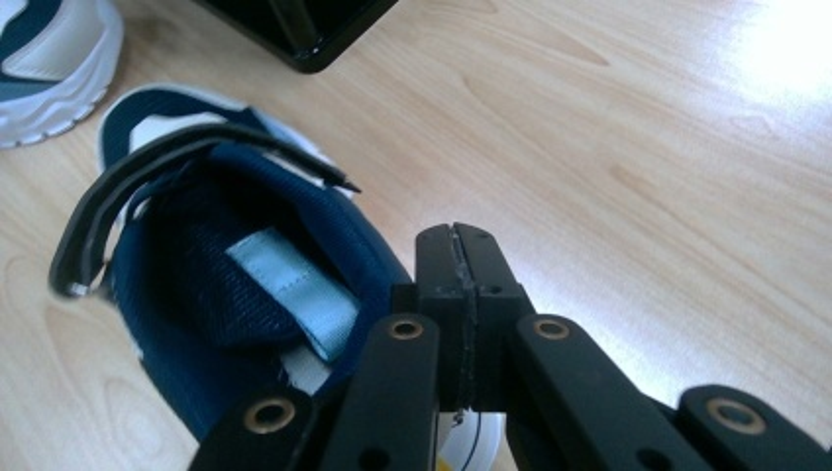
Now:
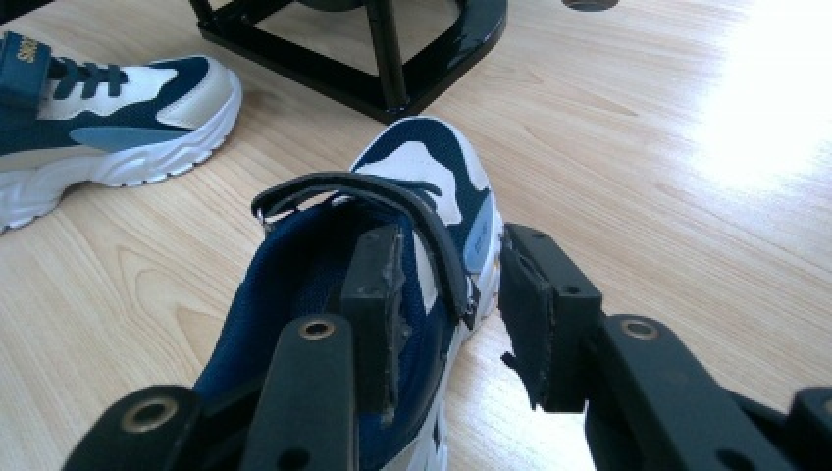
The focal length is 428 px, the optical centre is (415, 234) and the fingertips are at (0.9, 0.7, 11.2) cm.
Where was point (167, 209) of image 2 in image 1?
[43, 179]
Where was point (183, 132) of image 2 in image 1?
[46, 84]
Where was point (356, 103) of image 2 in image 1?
[261, 40]
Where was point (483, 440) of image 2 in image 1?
out of view
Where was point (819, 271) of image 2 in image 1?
[785, 303]
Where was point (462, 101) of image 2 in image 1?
[393, 38]
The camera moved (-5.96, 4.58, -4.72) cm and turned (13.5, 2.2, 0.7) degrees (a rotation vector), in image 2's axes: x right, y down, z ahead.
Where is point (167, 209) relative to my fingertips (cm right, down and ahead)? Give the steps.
In image 1: (43, 179)
Lens distortion: small
Corrected for the turn = (43, 179) rotated by (-13.5, -2.2, -0.7) degrees = (14, 285)
Shift in x = 14 - 167 = -153 px
Pixels from centre = 14 - 415 = -401 px
Depth = (focal length * move right - pixels from centre * move ahead) / shift = (428 * (-5.96) - (-401) * (-4.72)) / (-153) = (-2550.88 - 1892.72) / (-153) = -4443.6 / (-153) = 29.0 cm
Right of the camera = (x - centre x) * depth / focal length = (167 - 415) * 29.0 / 428 = -16.8 cm
Down from the camera = (y - centre y) * depth / focal length = (209 - 234) * 29.0 / 428 = -1.7 cm
From the fingertips = (right, down, depth) - fingertips = (-16.8, -1.7, 29.0) - (0.9, 0.7, 11.2) = (-17.7, -2.4, 17.8) cm
Is that point where the fingertips would close? no
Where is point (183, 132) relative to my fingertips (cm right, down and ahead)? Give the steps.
In image 1: (46, 84)
Lens distortion: small
Corrected for the turn = (46, 84) rotated by (-13.5, -2.2, -0.7) degrees = (35, 192)
Shift in x = 35 - 183 = -148 px
Pixels from centre = 35 - 415 = -380 px
Depth = (focal length * move right - pixels from centre * move ahead) / shift = (428 * (-5.96) - (-380) * (-4.72)) / (-148) = (-2550.88 - 1793.6) / (-148) = -4344.48 / (-148) = 29.4 cm
Right of the camera ~ -16.1 cm
Down from the camera ~ -7.1 cm
From the fingertips = (right, down, depth) - fingertips = (-16.1, -7.1, 29.4) - (0.9, 0.7, 11.2) = (-17.0, -7.8, 18.2) cm
Is that point where the fingertips would close? no
